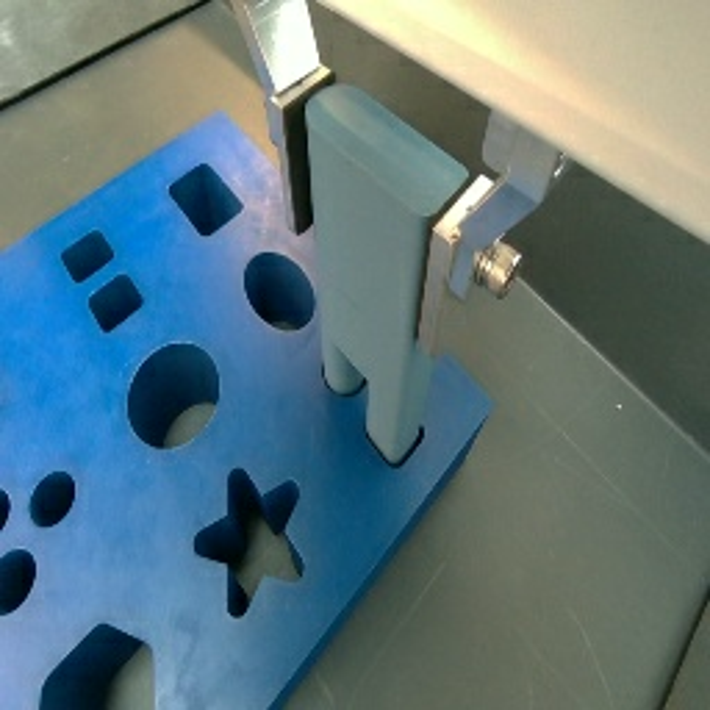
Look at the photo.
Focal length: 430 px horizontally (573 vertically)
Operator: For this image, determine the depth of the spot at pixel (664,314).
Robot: 10.0 in.
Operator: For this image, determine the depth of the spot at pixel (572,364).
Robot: 11.3 in.
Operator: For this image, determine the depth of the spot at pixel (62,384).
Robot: 8.2 in.
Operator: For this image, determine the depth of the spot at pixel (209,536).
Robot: 7.5 in.
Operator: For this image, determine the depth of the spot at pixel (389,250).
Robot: 4.8 in.
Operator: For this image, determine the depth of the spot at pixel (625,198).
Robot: 9.5 in.
